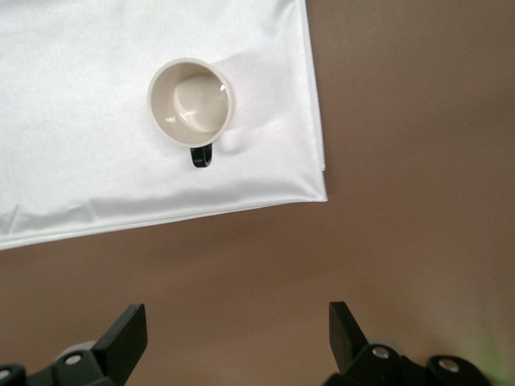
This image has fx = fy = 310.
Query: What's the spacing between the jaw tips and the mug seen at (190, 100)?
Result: 0.330 m
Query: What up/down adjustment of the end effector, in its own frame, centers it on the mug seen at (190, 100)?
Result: 0.157 m up
